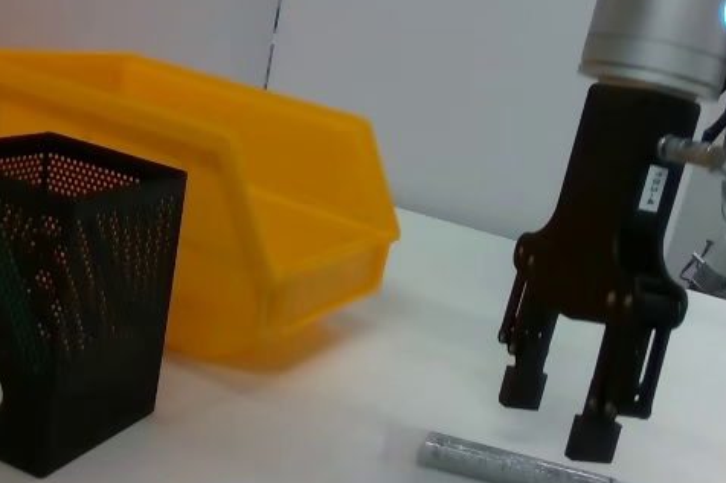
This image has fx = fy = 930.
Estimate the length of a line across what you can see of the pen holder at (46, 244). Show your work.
True size ≈ 13.9 cm
Edges: (12, 465), (56, 135)
Size in the image = √((56 − 12)² + (465 − 135)²) = 333 px
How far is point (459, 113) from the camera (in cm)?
84.8
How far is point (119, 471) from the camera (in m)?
0.361
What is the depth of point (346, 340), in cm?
53.3
